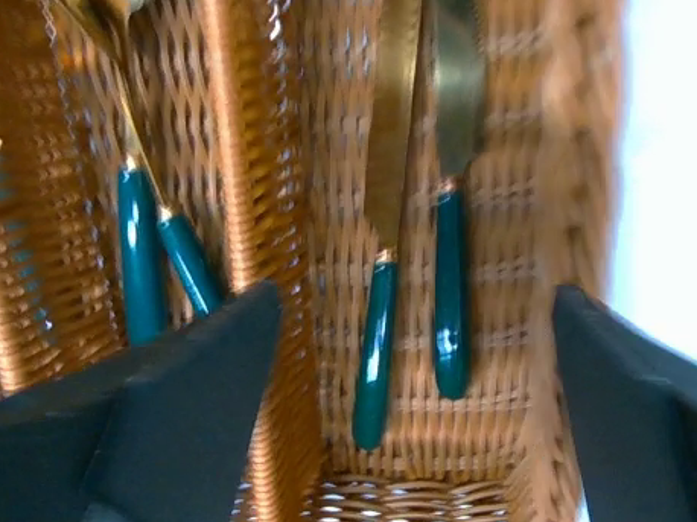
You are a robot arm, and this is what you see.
Relative to the jaws, the side-to-side position of the knife seen at (401, 19) is 7mm left.
The gap between the jaw tips and the wicker tray seen at (256, 64) is about 85mm.
The knife seen at (401, 19) sits 197mm from the camera.
